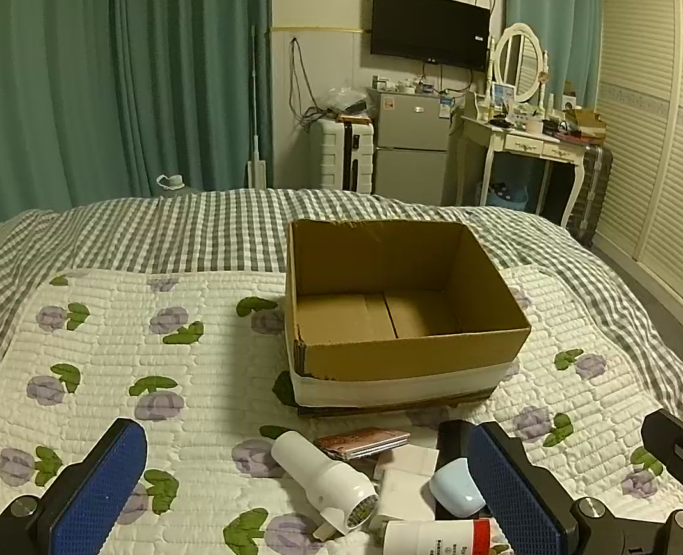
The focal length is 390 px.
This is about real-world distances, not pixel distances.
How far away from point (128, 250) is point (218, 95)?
1.902 m

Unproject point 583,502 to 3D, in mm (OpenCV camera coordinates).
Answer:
(54, 46, 63)

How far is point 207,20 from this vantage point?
1818 millimetres

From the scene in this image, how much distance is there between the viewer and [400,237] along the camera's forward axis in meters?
0.469

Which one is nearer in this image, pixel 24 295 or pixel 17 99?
pixel 24 295

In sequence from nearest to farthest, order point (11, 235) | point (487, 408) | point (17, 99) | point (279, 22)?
point (487, 408) → point (11, 235) → point (17, 99) → point (279, 22)

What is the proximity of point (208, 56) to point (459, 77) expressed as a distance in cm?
149.7

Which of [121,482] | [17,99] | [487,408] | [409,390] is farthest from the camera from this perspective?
[17,99]

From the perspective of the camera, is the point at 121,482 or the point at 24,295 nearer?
the point at 121,482

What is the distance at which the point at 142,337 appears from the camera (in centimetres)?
40.8

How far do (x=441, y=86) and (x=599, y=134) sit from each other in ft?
3.518

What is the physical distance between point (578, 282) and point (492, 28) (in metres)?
2.256

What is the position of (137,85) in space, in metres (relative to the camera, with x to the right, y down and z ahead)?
(-1.171, -1.180, 1.923)

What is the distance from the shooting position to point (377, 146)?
1.963 m

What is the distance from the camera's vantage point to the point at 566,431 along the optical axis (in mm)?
346

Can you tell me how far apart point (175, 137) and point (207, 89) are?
1.195 feet

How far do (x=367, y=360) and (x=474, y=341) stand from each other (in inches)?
3.75

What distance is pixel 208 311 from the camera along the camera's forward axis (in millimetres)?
451

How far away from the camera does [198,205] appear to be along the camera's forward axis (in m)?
0.652

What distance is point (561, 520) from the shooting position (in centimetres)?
5.9

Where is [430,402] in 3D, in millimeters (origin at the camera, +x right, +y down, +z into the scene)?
(91, 123, 375)

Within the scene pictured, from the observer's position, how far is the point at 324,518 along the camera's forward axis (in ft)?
0.790
